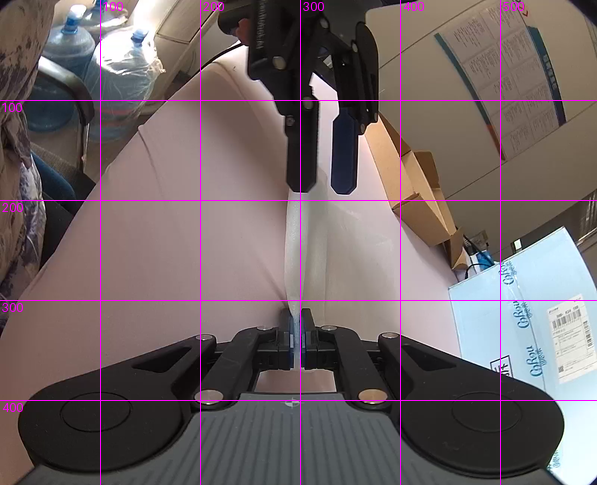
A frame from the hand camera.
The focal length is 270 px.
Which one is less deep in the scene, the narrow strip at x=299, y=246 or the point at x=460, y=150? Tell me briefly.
The narrow strip at x=299, y=246 is the nearer one.

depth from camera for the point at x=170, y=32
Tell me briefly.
0.750 metres from the camera.

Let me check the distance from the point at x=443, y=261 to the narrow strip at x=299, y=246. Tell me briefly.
~0.489 metres

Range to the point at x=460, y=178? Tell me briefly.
Roughly 1.830 metres from the viewpoint.

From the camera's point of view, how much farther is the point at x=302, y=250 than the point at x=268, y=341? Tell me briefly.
The gap is 0.075 metres.

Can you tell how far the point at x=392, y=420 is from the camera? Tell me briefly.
0.046 metres from the camera.

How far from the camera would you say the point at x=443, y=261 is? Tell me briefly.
Around 0.540 metres.

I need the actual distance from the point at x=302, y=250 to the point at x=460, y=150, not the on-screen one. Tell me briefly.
Best guess: 2.029 metres.

